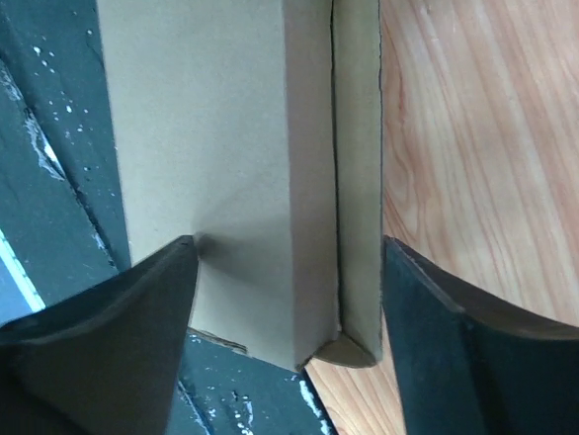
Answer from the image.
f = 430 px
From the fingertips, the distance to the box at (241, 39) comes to 0.069 meters.
